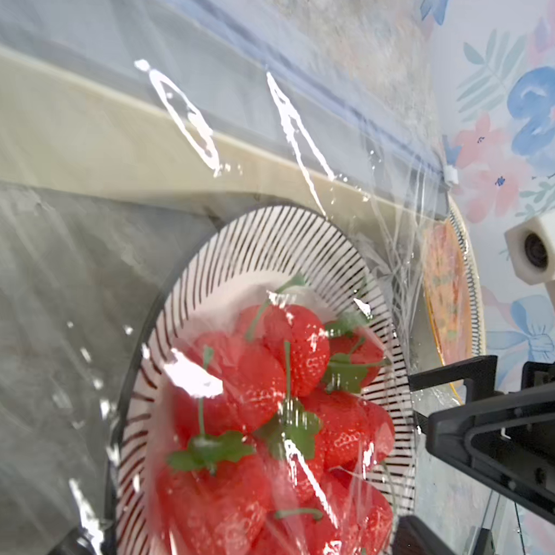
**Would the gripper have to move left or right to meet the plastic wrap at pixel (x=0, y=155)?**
left

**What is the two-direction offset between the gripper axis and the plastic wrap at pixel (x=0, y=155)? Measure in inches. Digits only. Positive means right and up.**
[-3.1, 3.1]

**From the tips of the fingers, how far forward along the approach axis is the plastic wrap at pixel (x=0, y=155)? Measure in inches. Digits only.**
2.4

